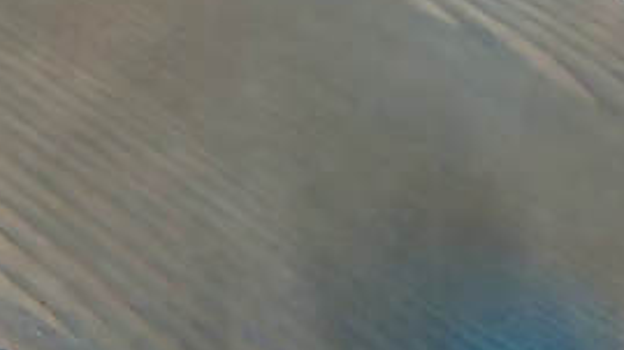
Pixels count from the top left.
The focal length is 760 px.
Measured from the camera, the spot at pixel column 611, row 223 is 0.257 meters away.
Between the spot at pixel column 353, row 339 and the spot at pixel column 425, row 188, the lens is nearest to the spot at pixel column 353, row 339.
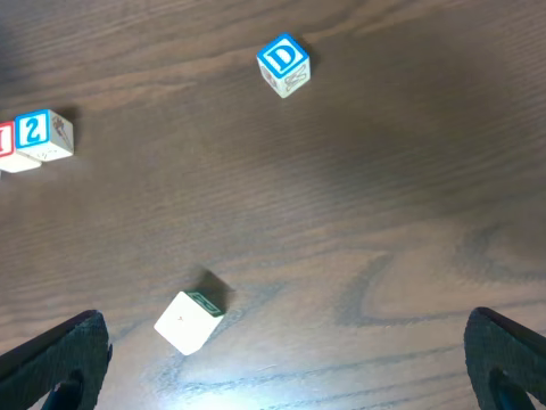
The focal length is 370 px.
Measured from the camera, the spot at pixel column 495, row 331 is 0.080 meters away.
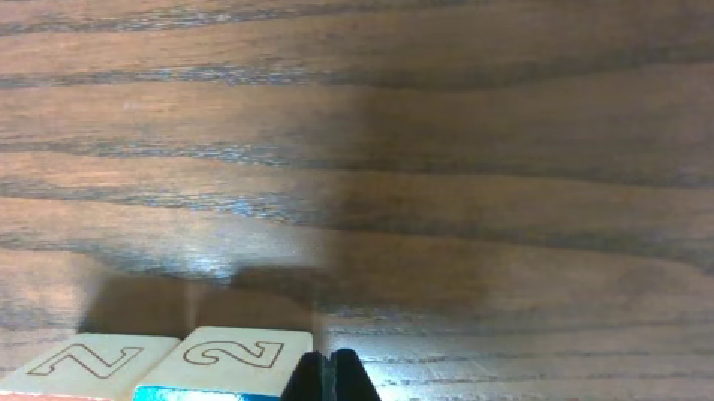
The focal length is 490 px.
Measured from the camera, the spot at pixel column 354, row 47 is 0.106 meters away.
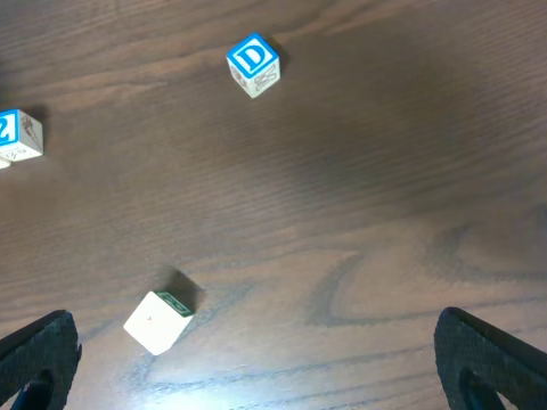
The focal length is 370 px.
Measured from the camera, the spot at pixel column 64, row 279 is 0.279 meters away.
